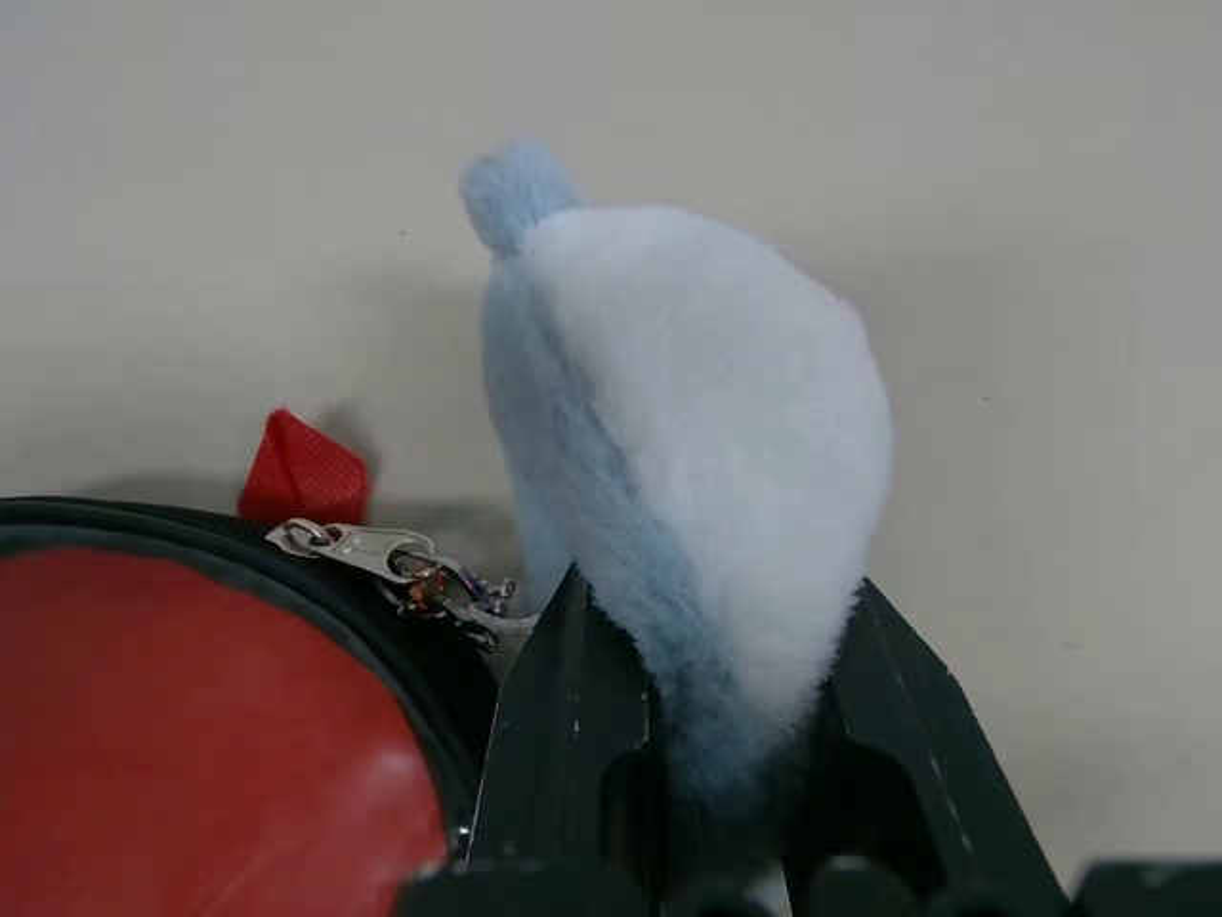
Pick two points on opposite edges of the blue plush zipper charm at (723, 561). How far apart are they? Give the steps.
Physical size ≈ 5.7 cm
Endpoints: (644, 207), (782, 821)
Apparent size = √((782 − 644)² + (821 − 207)²) = 629 px
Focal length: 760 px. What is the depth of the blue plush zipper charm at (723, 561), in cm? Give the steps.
Depth = focal length × physical size ÷ apparent size = 760 × 5.7 ÷ 629 = 6.9 cm
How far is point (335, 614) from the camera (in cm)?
12.0
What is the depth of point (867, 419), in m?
0.07
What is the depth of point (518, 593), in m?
0.13
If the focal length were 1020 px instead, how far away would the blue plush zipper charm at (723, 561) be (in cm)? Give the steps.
Depth = focal length × physical size ÷ apparent size = 1020 × 5.7 ÷ 629 = 9.2 cm
